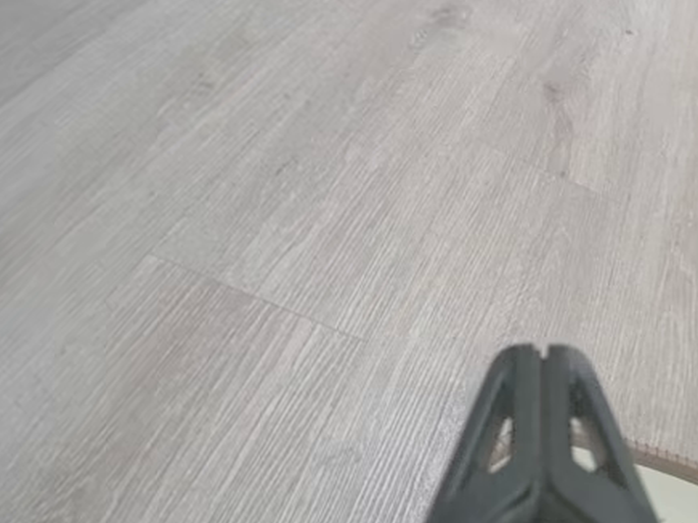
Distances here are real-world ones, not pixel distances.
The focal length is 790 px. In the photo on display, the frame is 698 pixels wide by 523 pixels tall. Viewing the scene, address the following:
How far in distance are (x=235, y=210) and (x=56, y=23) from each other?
298mm

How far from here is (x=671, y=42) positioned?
44.26 inches

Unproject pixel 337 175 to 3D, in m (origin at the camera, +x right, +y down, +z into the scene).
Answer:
(-0.009, -0.083, 0.786)

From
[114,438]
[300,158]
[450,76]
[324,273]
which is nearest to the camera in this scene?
[114,438]

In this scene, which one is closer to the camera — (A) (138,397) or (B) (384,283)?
(A) (138,397)

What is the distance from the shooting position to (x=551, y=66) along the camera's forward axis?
0.996 metres

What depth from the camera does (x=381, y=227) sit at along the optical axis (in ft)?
2.459

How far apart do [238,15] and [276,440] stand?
0.536 metres

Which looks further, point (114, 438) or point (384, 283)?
point (384, 283)

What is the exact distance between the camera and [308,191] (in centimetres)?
76.8

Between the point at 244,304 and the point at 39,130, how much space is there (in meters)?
0.251

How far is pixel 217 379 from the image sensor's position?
0.619m

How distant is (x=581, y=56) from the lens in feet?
3.388

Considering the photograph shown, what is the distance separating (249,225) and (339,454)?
235 mm

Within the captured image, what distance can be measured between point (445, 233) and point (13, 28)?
0.459m

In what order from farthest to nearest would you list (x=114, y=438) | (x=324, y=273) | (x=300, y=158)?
(x=300, y=158)
(x=324, y=273)
(x=114, y=438)

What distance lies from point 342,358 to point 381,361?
3.0cm

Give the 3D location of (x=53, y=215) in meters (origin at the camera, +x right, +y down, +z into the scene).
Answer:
(-0.229, -0.036, 0.705)

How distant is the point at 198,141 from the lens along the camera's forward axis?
0.788 meters

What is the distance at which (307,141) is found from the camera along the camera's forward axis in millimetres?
814

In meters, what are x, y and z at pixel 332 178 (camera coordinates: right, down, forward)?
(-0.014, -0.080, 0.785)

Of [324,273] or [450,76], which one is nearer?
[324,273]

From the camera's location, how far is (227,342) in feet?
2.106
